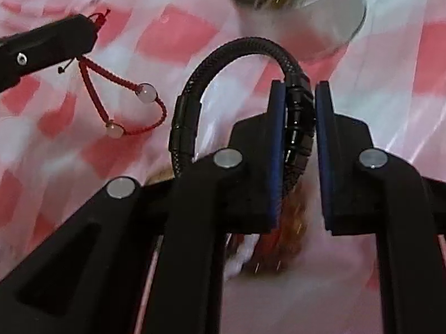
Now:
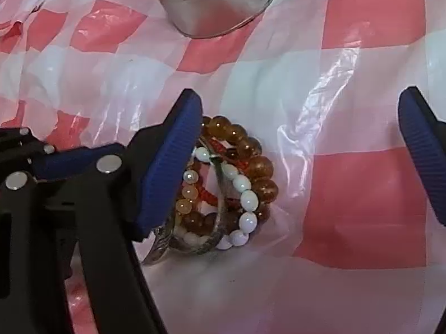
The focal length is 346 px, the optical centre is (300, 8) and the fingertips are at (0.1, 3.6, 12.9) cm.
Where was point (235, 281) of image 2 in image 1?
[302, 307]
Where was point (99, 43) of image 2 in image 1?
[169, 51]
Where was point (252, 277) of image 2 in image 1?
[321, 304]
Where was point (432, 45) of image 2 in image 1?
out of view
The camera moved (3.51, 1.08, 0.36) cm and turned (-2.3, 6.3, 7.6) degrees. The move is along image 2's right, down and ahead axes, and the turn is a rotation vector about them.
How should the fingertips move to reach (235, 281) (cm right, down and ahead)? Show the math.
Match in image 1: (302, 307)
Lens distortion: too large to triangulate
Estimated depth ≈ 10.9 cm
Right of the camera ≈ -2.7 cm
Down from the camera ≈ 11.4 cm
From the fingertips = (right, down, depth) - fingertips = (-2.7, 11.4, 10.9) - (0.1, 3.6, 12.9) = (-2.8, 7.8, -2.0) cm
Would the fingertips close on that exact spot? no
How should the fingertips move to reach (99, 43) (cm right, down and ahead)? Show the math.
Match in image 1: (169, 51)
Lens distortion: too large to triangulate
Estimated depth ≈ 24.7 cm
Right of the camera ≈ -16.4 cm
Down from the camera ≈ 2.8 cm
From the fingertips = (right, down, depth) - fingertips = (-16.4, 2.8, 24.7) - (0.1, 3.6, 12.9) = (-16.5, -0.8, 11.8) cm
Would the fingertips close on that exact spot? no
